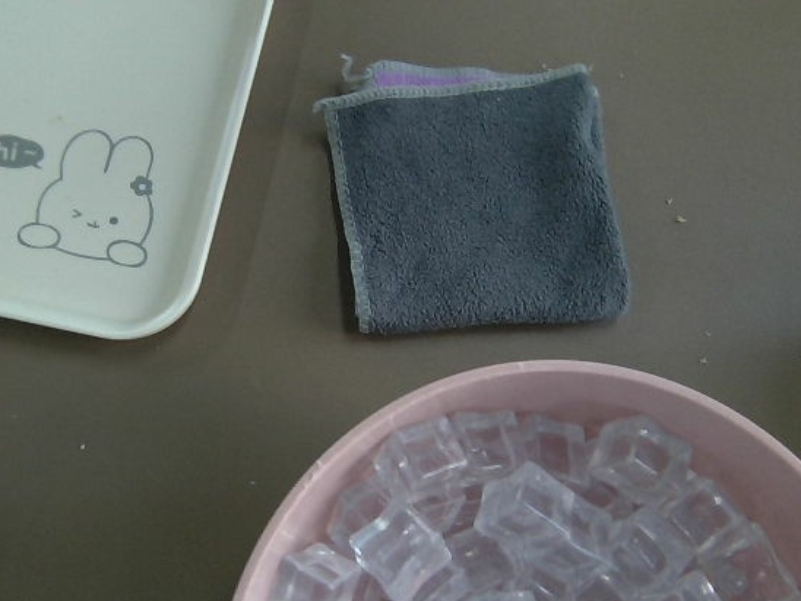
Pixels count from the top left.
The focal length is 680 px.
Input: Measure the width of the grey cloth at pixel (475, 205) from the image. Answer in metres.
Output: 0.12
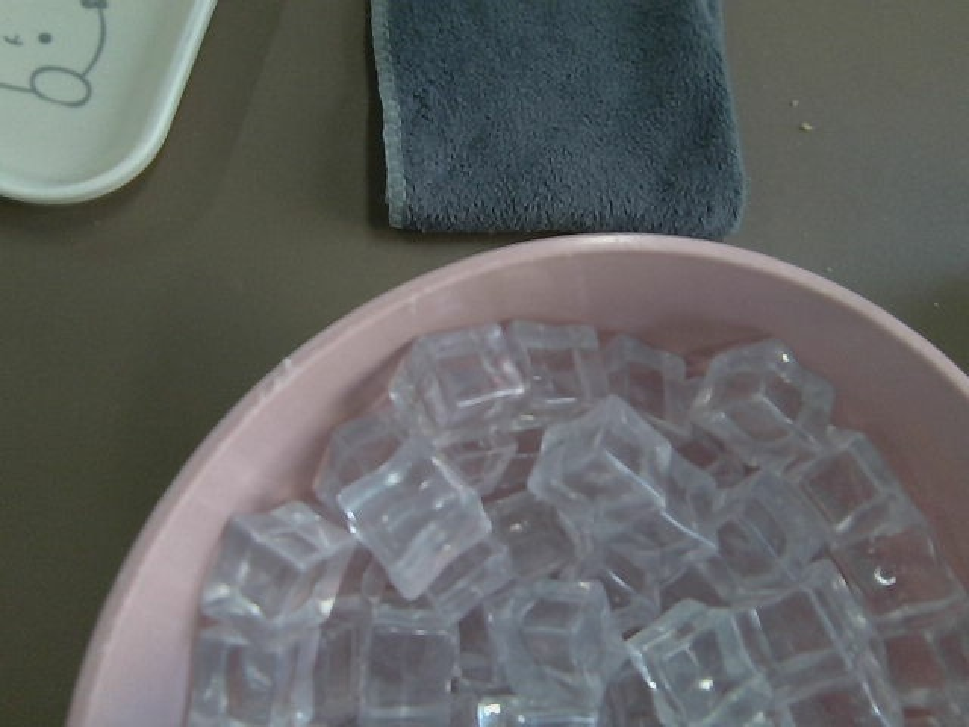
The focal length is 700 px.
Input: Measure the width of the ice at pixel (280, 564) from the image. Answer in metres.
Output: 0.03
